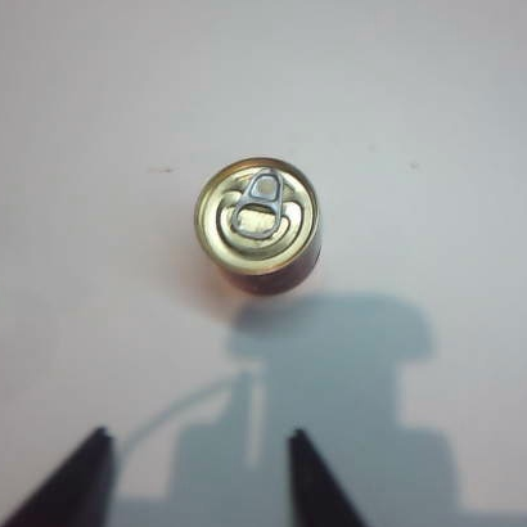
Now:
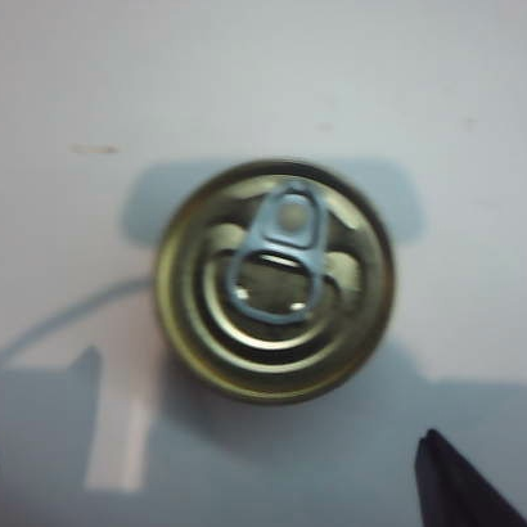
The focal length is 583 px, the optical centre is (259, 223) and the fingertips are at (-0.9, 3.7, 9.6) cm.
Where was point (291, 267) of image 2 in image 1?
[265, 211]
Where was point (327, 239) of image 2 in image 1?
[283, 196]
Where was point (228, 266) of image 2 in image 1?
[233, 212]
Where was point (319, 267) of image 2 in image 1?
[279, 210]
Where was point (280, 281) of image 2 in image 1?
[260, 217]
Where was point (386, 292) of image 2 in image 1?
[313, 219]
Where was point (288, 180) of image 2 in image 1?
[264, 169]
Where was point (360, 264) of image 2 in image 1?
[301, 207]
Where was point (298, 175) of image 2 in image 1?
[269, 166]
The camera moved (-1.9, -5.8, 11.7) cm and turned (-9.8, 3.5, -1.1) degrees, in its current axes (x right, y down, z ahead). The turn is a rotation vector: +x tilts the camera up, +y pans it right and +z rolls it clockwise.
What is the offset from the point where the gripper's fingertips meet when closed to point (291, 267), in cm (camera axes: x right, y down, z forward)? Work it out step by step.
Match in image 1: (265, 211)
Lens distortion: small
Without the rotation = (265, 211) rotated by (9.8, -3.5, 1.1) degrees = (230, 110)
Shift in y = 110 - 267 = -157 px
Pixels from centre = 110 - 223 = -113 px
Depth = (focal length · move down - pixels from centre · move ahead) / shift = (583 · (-5.8) - (-113) · 11.7) / (-157) = (-3381.4 - (-1322.1)) / (-157) = -2059.3 / (-157) = 13.1 cm
Right of the camera = (x - centre x) · depth / focal length = (291 - 259) · 13.1 / 583 = 0.7 cm
Down from the camera = (y - centre y) · depth / focal length = (267 - 223) · 13.1 / 583 = 1.0 cm
From the fingertips = (right, down, depth) - fingertips = (0.7, 1.0, 13.1) - (-0.9, 3.7, 9.6) = (1.6, -2.7, 3.5) cm
Between the fingers? no
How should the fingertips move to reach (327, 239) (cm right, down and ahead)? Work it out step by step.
Match in image 1: (283, 196)
Lens distortion: small
Without the rotation = (283, 196) rotated by (9.8, -3.5, 1.1) degrees = (249, 94)
Shift in y = 94 - 239 = -145 px
Pixels from centre = 94 - 223 = -129 px
Depth = (focal length · move down - pixels from centre · move ahead) / shift = (583 · (-5.8) - (-129) · 11.7) / (-145) = (-3381.4 - (-1509.3)) / (-145) = -1872.1 / (-145) = 12.9 cm
Right of the camera = (x - centre x) · depth / focal length = (327 - 259) · 12.9 / 583 = 1.5 cm
Down from the camera = (y - centre y) · depth / focal length = (239 - 223) · 12.9 / 583 = 0.4 cm
From the fingertips = (right, down, depth) - fingertips = (1.5, 0.4, 12.9) - (-0.9, 3.7, 9.6) = (2.4, -3.3, 3.3) cm
Between the fingers? no
